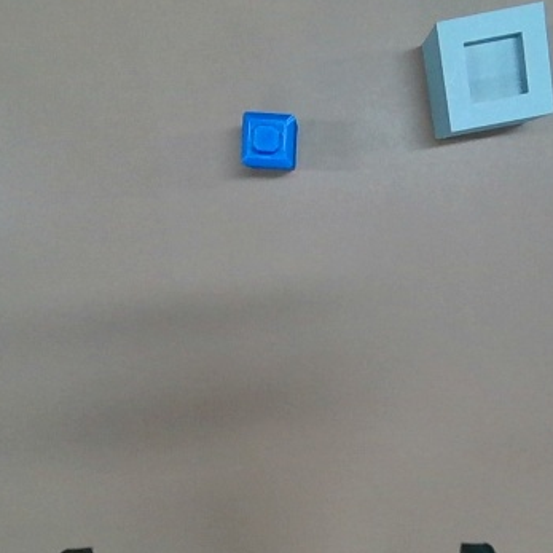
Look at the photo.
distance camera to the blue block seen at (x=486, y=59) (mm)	521
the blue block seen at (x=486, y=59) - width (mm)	105
